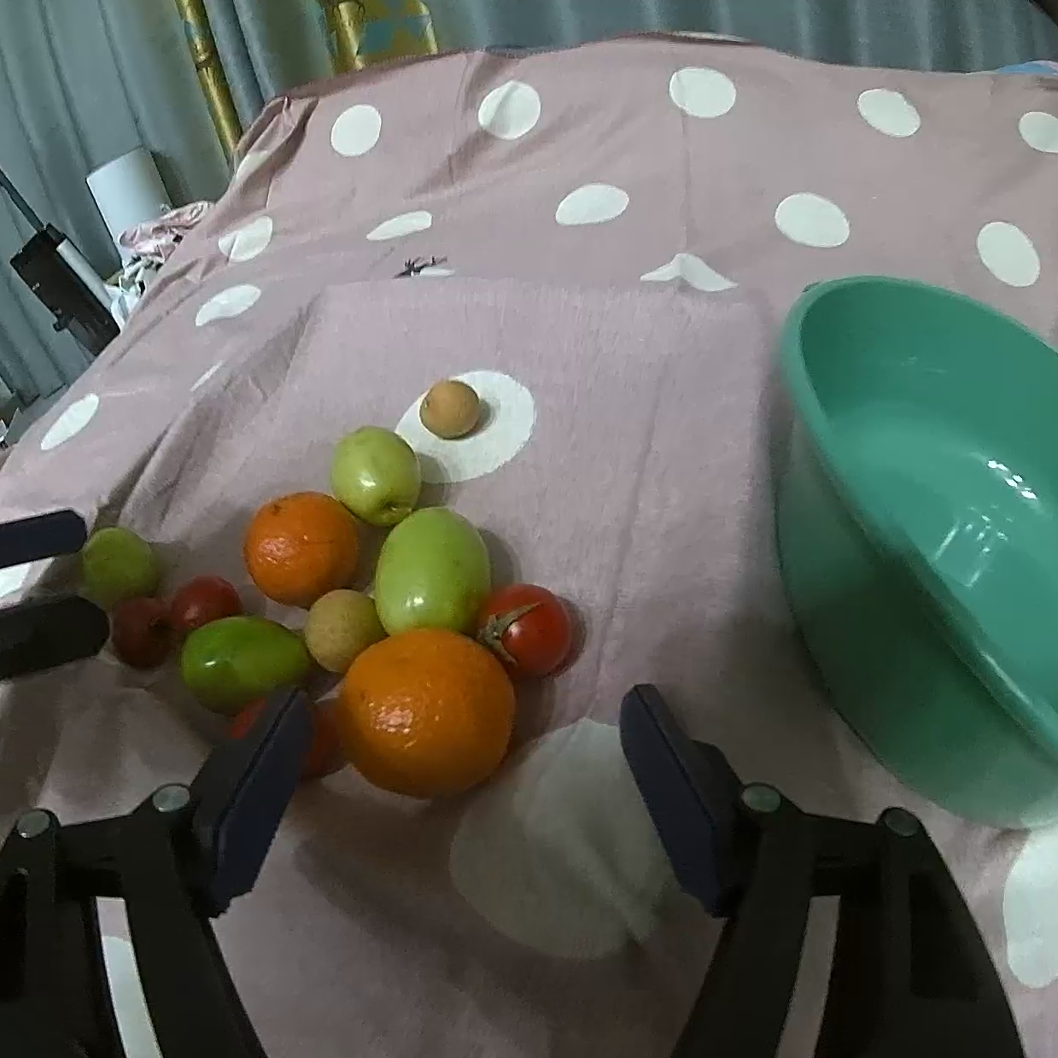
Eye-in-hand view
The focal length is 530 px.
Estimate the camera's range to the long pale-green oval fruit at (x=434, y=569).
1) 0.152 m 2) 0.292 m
1
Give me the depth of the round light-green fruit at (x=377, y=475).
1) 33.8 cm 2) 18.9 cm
2
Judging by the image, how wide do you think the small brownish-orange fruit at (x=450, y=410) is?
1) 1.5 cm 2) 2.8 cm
2
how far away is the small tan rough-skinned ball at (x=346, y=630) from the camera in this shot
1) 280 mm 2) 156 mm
2
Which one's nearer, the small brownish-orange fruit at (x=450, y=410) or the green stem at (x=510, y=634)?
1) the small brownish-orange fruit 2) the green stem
2
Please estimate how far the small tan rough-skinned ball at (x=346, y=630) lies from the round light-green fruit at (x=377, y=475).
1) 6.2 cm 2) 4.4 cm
1
